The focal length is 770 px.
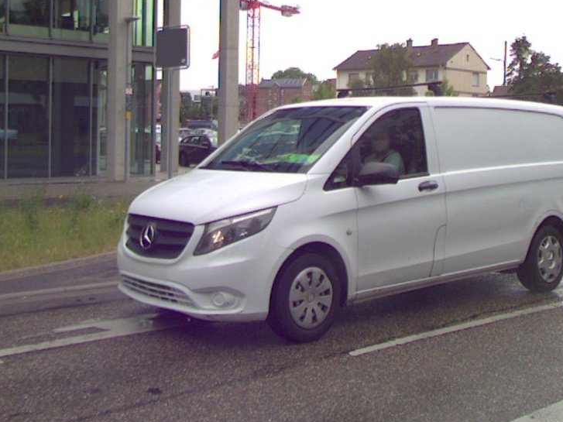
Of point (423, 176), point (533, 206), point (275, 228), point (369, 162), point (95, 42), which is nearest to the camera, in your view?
point (275, 228)

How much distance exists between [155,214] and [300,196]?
1392mm

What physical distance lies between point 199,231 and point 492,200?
2755 millimetres

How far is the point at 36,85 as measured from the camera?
876 inches

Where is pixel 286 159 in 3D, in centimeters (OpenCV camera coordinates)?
(4, -44, 668)

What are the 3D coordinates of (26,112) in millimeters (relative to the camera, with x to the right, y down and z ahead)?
(-7521, -2776, 22179)

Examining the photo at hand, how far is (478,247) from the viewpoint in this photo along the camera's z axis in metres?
7.02

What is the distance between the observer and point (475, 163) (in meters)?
7.02

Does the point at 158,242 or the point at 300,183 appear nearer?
the point at 300,183

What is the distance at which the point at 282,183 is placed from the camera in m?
5.92

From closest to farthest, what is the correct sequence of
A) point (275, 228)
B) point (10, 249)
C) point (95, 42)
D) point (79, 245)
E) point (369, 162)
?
point (275, 228) < point (369, 162) < point (10, 249) < point (79, 245) < point (95, 42)

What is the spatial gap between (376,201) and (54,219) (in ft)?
22.2

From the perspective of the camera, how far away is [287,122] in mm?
7586

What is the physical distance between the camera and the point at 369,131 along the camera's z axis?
6327mm

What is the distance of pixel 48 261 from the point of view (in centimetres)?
858

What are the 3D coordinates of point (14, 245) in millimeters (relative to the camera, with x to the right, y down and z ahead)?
(-3123, 378, 8915)

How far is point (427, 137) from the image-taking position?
22.7ft

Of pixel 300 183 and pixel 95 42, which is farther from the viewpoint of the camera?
pixel 95 42

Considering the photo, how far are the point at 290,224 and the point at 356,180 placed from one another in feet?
2.34

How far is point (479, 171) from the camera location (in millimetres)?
6996

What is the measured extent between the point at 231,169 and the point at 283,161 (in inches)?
21.2

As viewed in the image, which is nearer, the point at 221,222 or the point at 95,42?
the point at 221,222

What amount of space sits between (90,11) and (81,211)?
1380 cm
